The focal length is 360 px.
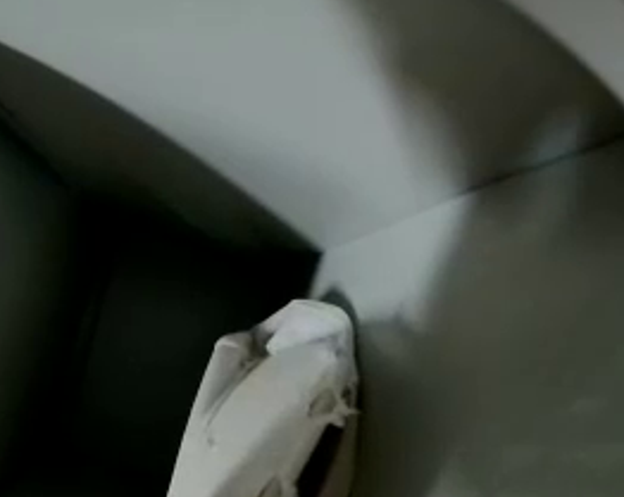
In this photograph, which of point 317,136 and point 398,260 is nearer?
point 317,136

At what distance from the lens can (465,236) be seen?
0.139 m

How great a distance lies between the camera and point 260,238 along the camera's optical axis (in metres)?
0.298

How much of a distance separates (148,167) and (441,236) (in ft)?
0.503

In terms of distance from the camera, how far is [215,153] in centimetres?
17.0

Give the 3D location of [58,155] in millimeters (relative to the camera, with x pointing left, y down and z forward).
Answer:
(147, -68, 193)

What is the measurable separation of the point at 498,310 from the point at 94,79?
0.508 ft

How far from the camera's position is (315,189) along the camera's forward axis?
185 millimetres

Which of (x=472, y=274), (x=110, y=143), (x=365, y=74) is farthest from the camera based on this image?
(x=110, y=143)

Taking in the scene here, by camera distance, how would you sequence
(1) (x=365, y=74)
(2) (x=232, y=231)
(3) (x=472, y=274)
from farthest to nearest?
(2) (x=232, y=231) → (3) (x=472, y=274) → (1) (x=365, y=74)

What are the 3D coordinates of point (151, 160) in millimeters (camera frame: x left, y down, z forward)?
(82, -51, 188)

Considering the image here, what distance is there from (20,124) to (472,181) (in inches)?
8.13

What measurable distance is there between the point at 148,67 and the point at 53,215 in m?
0.187

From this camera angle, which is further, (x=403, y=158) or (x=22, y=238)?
(x=22, y=238)

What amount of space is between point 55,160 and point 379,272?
0.204 meters

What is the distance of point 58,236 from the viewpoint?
0.826 feet

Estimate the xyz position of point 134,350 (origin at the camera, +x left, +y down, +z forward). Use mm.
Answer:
(197, 108, 359)

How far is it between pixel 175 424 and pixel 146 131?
0.328 meters

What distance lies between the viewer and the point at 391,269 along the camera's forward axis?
0.588 feet

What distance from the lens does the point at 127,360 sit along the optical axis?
0.354 meters

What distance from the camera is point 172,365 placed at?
36.9 centimetres

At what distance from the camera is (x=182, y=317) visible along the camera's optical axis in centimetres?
38.4

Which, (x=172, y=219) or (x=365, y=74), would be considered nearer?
(x=365, y=74)
